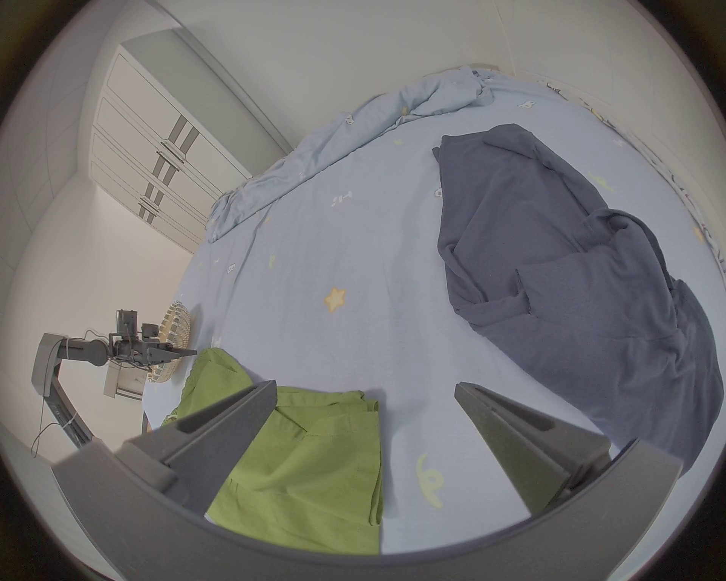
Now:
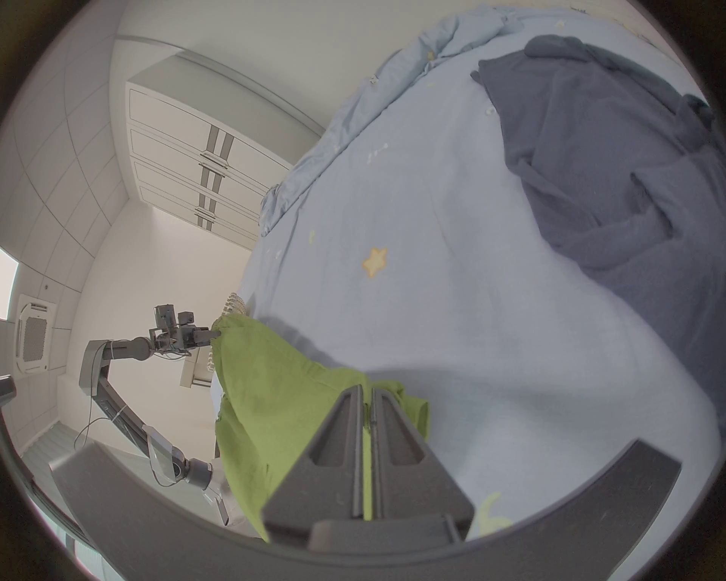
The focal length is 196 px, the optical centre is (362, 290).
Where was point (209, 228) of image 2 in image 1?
[149, 221]
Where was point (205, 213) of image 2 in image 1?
[149, 204]
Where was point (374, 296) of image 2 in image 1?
[334, 327]
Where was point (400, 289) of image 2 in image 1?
[355, 324]
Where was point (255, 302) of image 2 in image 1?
[202, 313]
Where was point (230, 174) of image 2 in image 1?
[184, 169]
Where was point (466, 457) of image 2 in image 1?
[402, 434]
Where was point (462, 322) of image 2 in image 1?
[397, 350]
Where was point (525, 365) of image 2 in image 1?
[434, 377]
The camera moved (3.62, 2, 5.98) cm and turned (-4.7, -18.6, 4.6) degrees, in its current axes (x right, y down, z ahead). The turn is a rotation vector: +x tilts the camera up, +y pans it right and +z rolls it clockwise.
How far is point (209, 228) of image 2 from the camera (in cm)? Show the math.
Match in image 1: (149, 221)
Lens distortion: too large to triangulate
Estimated depth ≈ 185.9 cm
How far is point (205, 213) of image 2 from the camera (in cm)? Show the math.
Match in image 1: (149, 204)
Lens distortion: too large to triangulate
Estimated depth ≈ 160.5 cm
